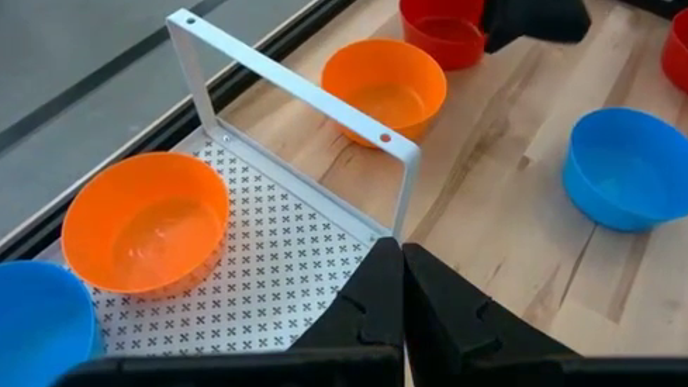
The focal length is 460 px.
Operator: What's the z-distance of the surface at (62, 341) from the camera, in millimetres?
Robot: 336 mm
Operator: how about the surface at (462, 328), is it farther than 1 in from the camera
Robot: Yes
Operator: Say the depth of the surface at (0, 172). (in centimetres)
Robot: 147.2 cm
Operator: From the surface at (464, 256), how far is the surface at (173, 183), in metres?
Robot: 0.252 m
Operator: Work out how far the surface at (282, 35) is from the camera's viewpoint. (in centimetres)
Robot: 50.1 cm
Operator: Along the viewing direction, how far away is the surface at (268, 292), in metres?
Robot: 0.360 m
